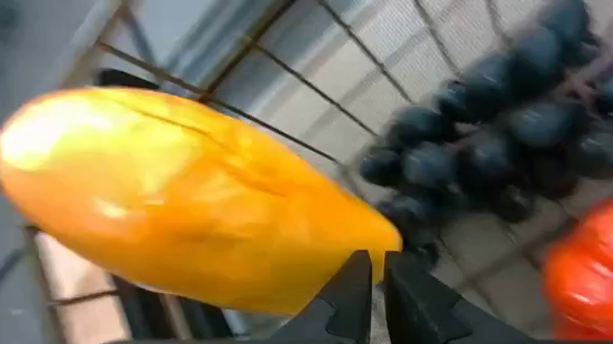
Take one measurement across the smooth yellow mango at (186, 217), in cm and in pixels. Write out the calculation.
True size ≈ 5.2 cm
Opposite edges: (156, 291), (229, 117)
Size in pixels = √((229 − 156)² + (291 − 117)²) = 189 px
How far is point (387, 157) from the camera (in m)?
0.154
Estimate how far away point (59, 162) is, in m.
0.087
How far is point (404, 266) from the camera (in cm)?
9.1
